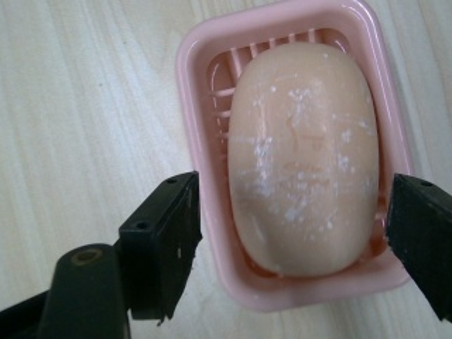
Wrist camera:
Does the beige soap bar measure less than 12 centimeters from side to side?
yes
How long is the beige soap bar, as best you can tell? In centimeters, please. Leave out the unit.
8.7
